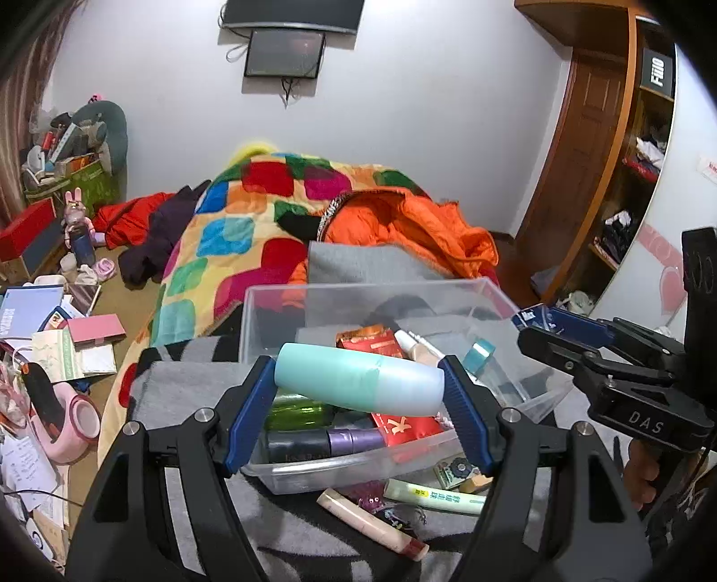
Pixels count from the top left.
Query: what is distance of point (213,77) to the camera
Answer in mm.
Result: 1011 millimeters or so.
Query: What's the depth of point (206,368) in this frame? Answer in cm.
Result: I'd say 22.1 centimeters.
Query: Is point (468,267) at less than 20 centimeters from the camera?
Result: No
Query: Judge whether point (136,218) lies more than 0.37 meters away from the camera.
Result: Yes
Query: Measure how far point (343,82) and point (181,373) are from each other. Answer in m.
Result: ~1.628 meters
